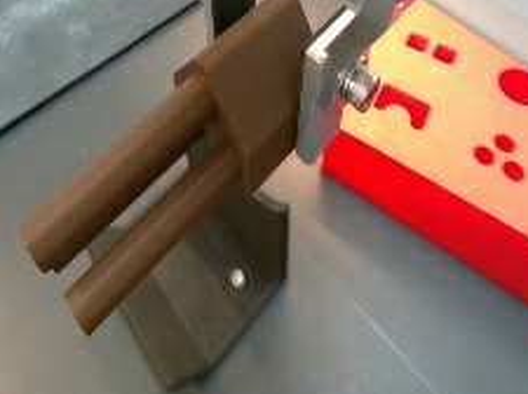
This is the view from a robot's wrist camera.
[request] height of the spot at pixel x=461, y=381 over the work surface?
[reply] 0.0 centimetres.
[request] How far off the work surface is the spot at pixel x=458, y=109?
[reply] 4.9 centimetres.
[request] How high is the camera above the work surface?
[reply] 26.3 centimetres.
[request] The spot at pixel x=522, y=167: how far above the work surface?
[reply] 4.9 centimetres.
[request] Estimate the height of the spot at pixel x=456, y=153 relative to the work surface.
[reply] 5.0 centimetres.
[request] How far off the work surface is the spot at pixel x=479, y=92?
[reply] 4.9 centimetres.
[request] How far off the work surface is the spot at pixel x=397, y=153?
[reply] 4.9 centimetres.
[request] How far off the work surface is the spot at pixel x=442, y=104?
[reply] 4.9 centimetres.
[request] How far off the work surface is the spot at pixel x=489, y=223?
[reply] 4.3 centimetres.
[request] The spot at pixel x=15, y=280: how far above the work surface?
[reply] 0.0 centimetres.
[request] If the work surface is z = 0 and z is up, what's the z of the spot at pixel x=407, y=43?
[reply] 4.4 centimetres.
